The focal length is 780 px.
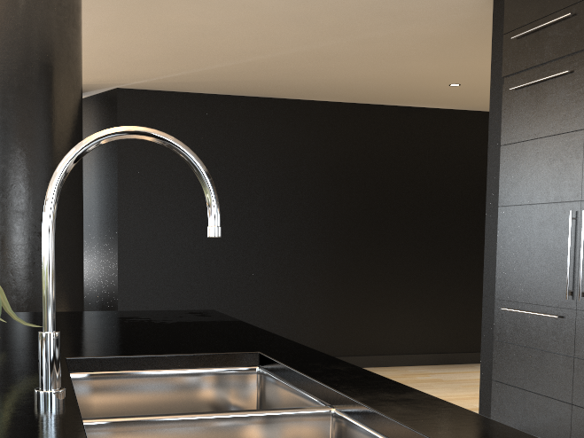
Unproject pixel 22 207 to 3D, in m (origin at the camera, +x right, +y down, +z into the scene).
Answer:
(-1.23, -0.06, 3.54)

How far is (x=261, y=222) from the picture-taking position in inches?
309

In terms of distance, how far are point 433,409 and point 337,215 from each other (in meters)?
6.97

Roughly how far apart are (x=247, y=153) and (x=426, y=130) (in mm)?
1973

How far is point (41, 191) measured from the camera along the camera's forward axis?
3622 mm

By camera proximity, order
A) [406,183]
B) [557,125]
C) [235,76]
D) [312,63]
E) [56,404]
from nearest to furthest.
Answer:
[56,404] → [557,125] → [312,63] → [235,76] → [406,183]

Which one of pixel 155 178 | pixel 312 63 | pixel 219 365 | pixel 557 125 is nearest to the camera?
pixel 219 365

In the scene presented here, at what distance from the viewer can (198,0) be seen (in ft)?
15.7

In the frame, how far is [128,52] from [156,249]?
2105 mm

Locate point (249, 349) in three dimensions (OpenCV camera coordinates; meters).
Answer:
(-0.10, 0.30, 1.76)

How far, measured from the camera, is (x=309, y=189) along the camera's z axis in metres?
8.02

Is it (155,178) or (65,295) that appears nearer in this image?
(65,295)

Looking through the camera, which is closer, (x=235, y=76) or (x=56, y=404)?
(x=56, y=404)

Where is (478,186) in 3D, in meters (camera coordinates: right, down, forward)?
(2.01, -0.34, 8.64)

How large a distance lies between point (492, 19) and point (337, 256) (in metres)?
3.42

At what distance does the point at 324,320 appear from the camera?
317 inches

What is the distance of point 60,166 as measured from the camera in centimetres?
117

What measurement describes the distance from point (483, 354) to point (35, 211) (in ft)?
8.81

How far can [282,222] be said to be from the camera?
312 inches

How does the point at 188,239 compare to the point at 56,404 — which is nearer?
the point at 56,404

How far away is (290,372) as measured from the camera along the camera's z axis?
151cm

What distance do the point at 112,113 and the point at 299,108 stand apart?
1846 millimetres

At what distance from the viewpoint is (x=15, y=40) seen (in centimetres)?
354
